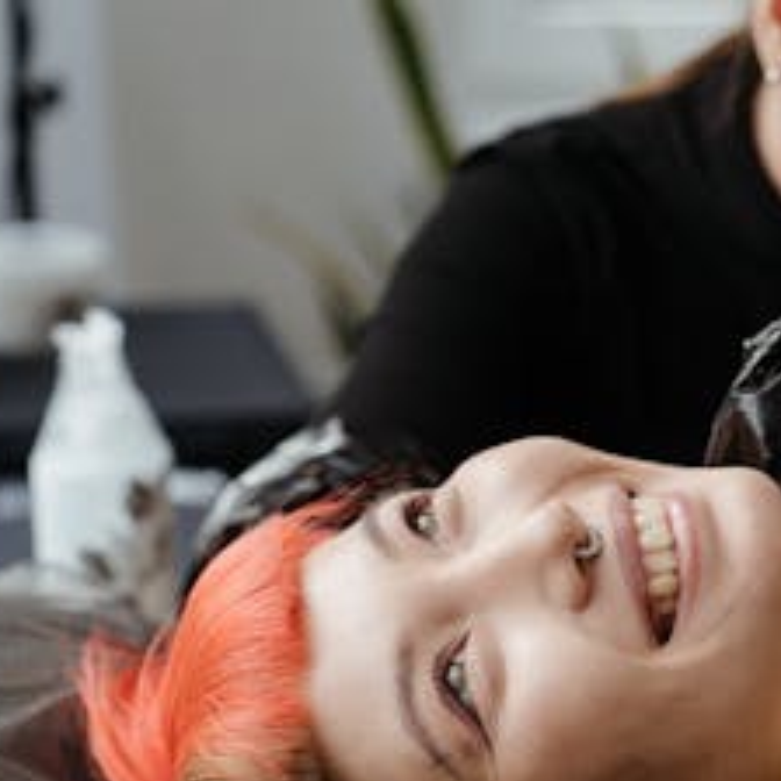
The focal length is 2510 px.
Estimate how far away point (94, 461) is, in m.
1.731
